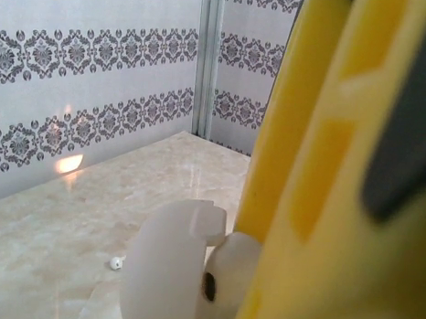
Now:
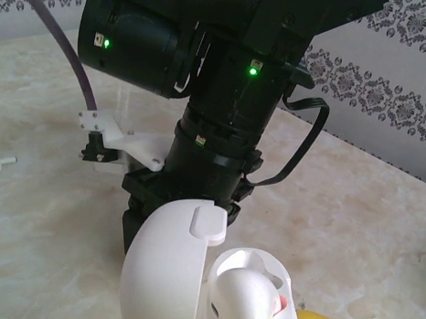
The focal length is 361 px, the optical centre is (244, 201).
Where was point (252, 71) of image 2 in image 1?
moved
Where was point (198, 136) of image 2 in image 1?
moved
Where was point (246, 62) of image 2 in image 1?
moved
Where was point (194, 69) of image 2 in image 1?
moved
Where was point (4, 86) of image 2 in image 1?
[115, 197]
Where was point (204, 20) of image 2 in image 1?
moved
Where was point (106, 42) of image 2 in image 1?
moved
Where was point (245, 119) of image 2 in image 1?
moved
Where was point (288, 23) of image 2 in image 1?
moved
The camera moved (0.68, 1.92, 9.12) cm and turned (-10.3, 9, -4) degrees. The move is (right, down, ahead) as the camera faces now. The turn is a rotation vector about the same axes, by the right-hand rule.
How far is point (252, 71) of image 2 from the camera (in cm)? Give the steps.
Same point in image 1: it moved, so can't triangulate
Estimated depth ≈ 21.1 cm
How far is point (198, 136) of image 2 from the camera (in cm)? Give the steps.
Same point in image 1: it moved, so can't triangulate
Estimated depth ≈ 23.6 cm
